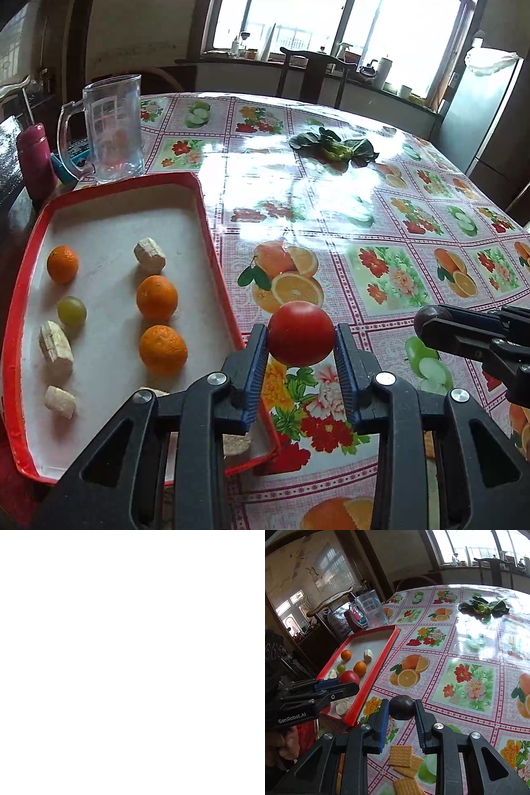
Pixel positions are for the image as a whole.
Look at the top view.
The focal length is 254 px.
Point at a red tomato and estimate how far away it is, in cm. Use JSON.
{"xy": [301, 338], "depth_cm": 10.6}
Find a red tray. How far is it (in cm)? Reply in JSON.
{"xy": [183, 232], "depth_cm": 24.6}
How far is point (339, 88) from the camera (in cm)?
127.2
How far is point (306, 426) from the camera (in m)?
0.155
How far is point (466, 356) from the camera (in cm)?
11.3
